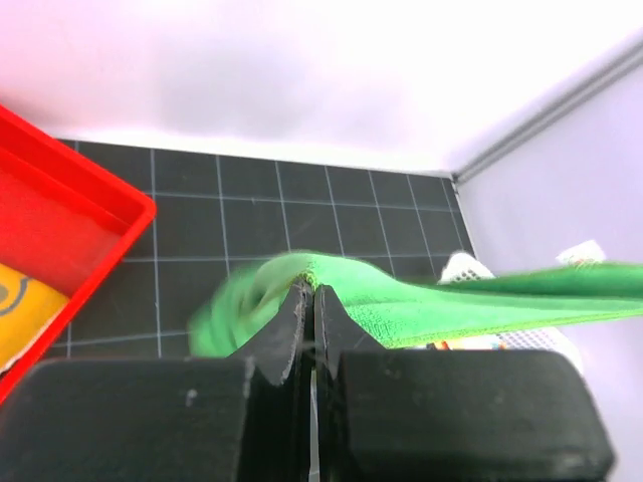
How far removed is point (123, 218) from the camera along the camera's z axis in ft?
1.829

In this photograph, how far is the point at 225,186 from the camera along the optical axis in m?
0.670

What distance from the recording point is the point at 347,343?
0.288 feet

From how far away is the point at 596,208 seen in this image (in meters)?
0.731

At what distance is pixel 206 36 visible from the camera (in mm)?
485

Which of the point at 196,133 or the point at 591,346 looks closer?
the point at 196,133

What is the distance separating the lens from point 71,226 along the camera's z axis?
536mm

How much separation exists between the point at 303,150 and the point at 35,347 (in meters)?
0.526

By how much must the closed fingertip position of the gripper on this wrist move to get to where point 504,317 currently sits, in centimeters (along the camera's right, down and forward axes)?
(9.3, 1.8, 4.3)

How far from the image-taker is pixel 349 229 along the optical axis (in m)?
0.754

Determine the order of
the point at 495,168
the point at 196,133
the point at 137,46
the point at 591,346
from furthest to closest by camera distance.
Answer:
the point at 495,168
the point at 591,346
the point at 196,133
the point at 137,46

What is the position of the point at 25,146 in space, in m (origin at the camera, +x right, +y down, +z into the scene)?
(-0.387, -0.126, 0.508)

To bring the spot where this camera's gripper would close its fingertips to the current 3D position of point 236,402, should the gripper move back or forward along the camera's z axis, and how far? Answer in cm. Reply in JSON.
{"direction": "back", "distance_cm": 11.7}

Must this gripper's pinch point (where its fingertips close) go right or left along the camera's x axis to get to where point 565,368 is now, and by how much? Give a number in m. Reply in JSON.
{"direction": "right", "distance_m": 0.025}

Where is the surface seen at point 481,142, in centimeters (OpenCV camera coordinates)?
(35.4, -22.5, 87.2)

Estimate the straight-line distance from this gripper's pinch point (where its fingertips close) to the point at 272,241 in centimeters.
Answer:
52.8

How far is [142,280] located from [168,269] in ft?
0.128

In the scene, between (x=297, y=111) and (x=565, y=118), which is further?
(x=565, y=118)

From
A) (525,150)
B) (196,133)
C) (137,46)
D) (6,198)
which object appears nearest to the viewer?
(137,46)

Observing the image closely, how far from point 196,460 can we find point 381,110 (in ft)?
2.367

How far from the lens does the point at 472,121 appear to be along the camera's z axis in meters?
0.785

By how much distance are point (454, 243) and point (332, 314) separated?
81.9 centimetres

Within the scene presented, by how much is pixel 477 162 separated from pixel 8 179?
35.51 inches

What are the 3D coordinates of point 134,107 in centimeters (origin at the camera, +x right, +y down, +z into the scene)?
(-27.5, -19.7, 57.1)

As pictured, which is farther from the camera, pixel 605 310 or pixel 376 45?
pixel 376 45

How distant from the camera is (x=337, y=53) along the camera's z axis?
55.3 centimetres

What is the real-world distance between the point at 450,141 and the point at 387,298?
740 millimetres
